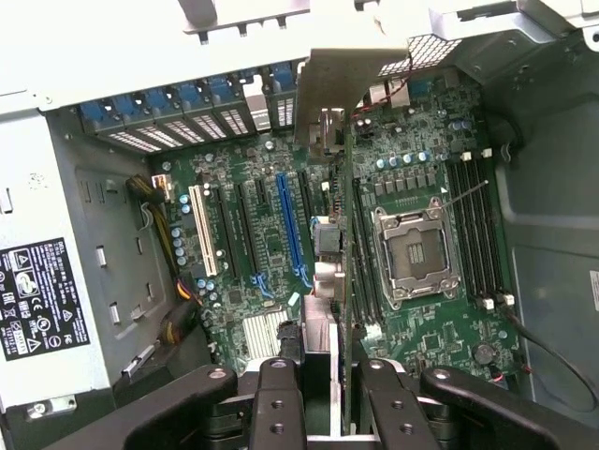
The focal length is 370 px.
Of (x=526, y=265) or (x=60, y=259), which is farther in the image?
(x=526, y=265)

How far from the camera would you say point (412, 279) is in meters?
0.36

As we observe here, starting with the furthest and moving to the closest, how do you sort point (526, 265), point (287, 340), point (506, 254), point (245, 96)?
point (506, 254)
point (526, 265)
point (245, 96)
point (287, 340)

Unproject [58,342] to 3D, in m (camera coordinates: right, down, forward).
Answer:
(-0.141, 0.066, 0.214)

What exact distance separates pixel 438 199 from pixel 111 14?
0.37 m

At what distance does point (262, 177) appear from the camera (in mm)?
353

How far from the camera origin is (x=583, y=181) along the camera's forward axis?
252 millimetres

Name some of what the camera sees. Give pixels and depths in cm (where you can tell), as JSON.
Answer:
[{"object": "square metal processor socket", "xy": [413, 247], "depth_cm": 36.1}, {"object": "green motherboard", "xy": [262, 253], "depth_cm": 35.8}, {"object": "bent silver metal bracket", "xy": [342, 84]}]

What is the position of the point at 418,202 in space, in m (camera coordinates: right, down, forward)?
(0.117, -0.026, 0.360)

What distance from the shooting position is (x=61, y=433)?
21.7 cm

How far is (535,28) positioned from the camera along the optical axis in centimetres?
22.1

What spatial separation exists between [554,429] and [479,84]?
0.35m

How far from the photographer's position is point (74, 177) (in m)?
0.22

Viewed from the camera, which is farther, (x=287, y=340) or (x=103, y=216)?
(x=103, y=216)

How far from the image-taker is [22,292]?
0.690 feet

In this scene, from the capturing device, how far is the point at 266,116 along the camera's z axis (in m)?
0.30

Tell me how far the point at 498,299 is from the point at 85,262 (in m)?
0.35

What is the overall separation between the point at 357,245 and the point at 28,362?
10.52 inches
